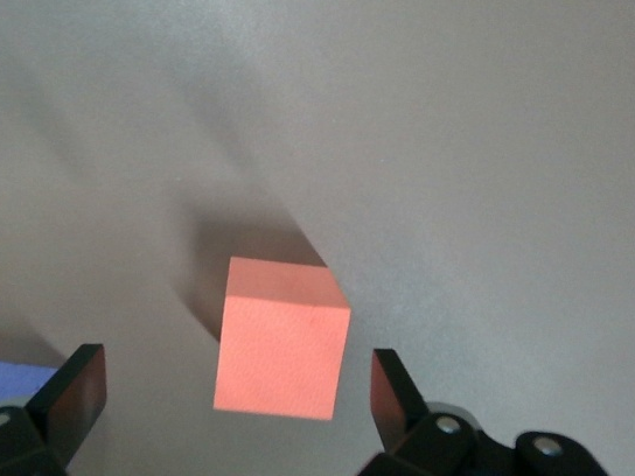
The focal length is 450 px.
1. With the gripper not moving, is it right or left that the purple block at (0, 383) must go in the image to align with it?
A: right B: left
A
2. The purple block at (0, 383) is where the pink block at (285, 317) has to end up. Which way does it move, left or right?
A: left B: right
A
